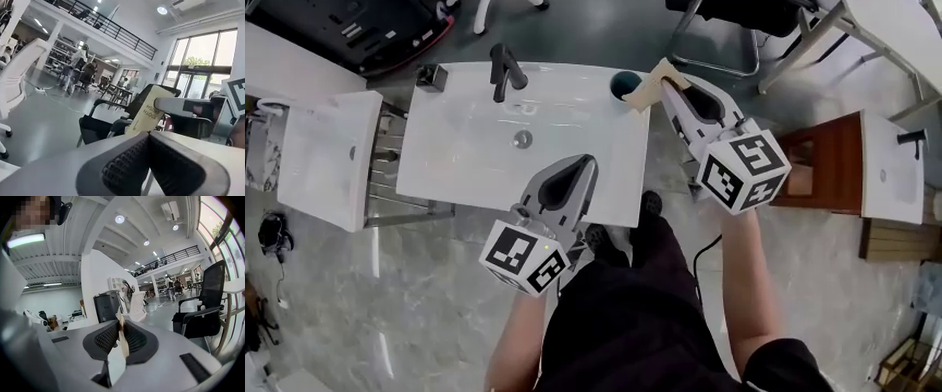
distance camera to the beige pack at (148, 109)	0.24 metres.
nearest to cam (the spot at pixel (242, 133)|the spot at pixel (133, 79))	The spot at pixel (242, 133).
straight-line distance the spot at pixel (133, 79) to the beige pack at (148, 109)	6.26 metres.
proximity winner the spot at pixel (125, 73) vs the spot at pixel (212, 7)	The spot at pixel (212, 7).
shallower of the spot at pixel (116, 22) and the spot at pixel (153, 64)	The spot at pixel (116, 22).
the spot at pixel (68, 102) distance from viewpoint	2.85 metres.
the spot at pixel (125, 73) → the spot at pixel (116, 22) length	2.72 metres.
